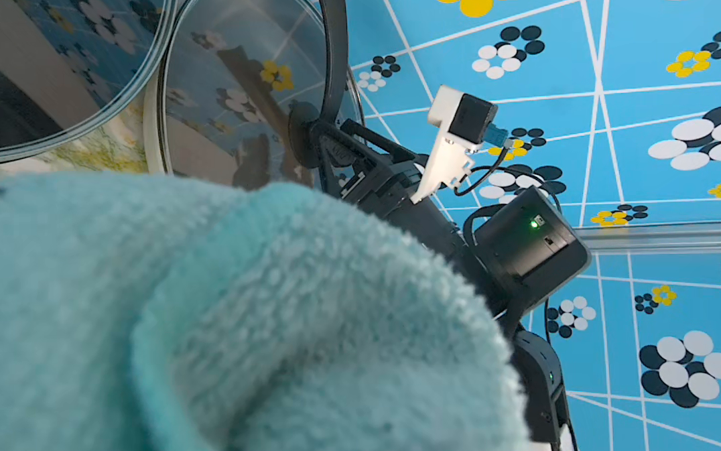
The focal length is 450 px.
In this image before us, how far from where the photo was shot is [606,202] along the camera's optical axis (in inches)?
29.99

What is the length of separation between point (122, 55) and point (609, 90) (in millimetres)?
530

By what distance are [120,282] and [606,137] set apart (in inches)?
26.93

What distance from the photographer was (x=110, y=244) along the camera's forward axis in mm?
58

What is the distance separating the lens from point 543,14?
0.481 m

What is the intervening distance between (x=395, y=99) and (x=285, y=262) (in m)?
0.589

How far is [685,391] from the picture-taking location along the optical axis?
2.374 feet

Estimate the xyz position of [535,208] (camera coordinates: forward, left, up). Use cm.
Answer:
(34.4, -12.6, 1.3)

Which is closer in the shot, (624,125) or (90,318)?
(90,318)

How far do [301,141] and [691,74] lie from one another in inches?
16.97

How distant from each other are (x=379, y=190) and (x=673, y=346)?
62.8cm

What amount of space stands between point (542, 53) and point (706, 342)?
50.7 cm

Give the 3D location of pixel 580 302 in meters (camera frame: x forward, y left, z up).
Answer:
(0.834, -0.377, -0.124)

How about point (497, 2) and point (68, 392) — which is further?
point (497, 2)

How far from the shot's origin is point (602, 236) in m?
0.833

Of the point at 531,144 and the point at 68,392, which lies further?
the point at 531,144

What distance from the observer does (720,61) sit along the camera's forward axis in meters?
0.505

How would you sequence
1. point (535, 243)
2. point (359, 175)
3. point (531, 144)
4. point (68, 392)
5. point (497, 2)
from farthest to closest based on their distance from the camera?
point (531, 144)
point (497, 2)
point (359, 175)
point (535, 243)
point (68, 392)

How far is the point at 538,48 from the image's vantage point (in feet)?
1.704

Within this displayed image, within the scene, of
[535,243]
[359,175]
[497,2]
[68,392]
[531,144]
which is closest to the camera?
[68,392]

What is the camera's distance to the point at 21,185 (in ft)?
0.193

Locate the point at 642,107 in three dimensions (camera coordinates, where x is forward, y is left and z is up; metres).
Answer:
(0.574, -0.335, 0.134)

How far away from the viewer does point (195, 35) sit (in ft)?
1.186
